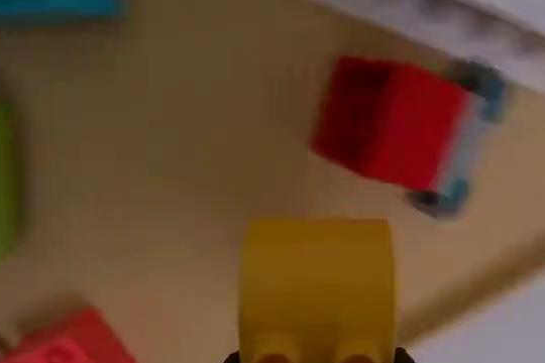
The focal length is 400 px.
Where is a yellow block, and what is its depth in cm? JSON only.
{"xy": [316, 285], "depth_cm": 8.2}
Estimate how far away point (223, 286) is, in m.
0.152
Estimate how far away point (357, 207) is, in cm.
14.6
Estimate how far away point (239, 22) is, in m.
0.122
